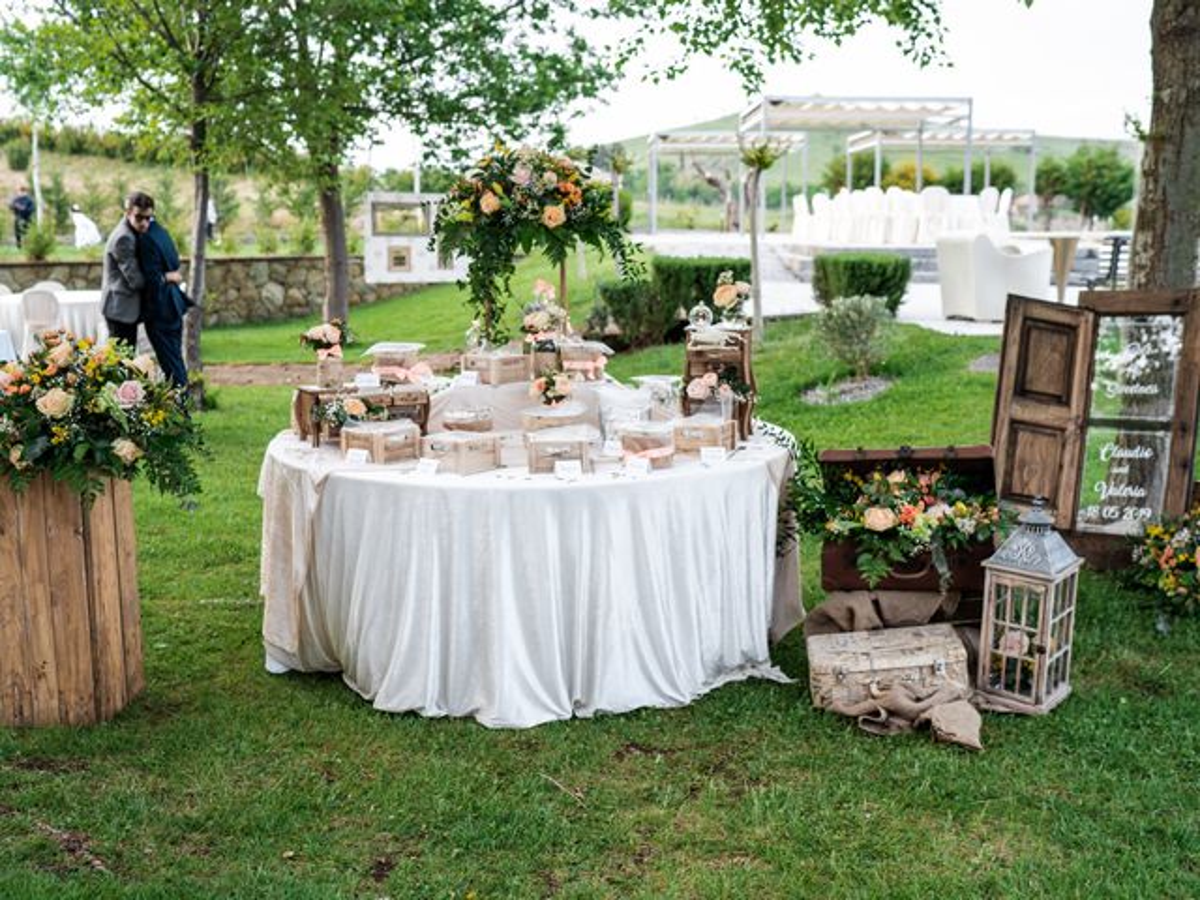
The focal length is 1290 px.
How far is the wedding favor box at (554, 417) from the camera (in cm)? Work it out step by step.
Opposite edges: (522, 420), (587, 410)
Physical size ≈ 22.9 cm
Apparent size = √((587 - 522)² + (420 - 410)²) = 66 px
Depth = focal length · physical size / apparent size = 1290 · 22.9 / 66 = 447.6 cm
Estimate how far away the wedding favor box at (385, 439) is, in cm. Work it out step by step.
Opposite edges: (340, 444), (421, 439)
Physical size ≈ 27.7 cm
Apparent size = √((421 - 340)² + (444 - 439)²) = 81 px
Depth = focal length · physical size / apparent size = 1290 · 27.7 / 81 = 441.1 cm
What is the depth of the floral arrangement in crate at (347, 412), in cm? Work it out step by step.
Opposite edges: (315, 418), (385, 406)
Physical size ≈ 24.6 cm
Apparent size = √((385 - 315)² + (418 - 406)²) = 71 px
Depth = focal length · physical size / apparent size = 1290 · 24.6 / 71 = 447.0 cm
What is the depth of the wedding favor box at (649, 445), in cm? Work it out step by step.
Opposite edges: (619, 441), (673, 441)
Physical size ≈ 18.1 cm
Apparent size = 673 - 619 = 54 px
Depth = focal length · physical size / apparent size = 1290 · 18.1 / 54 = 432.4 cm
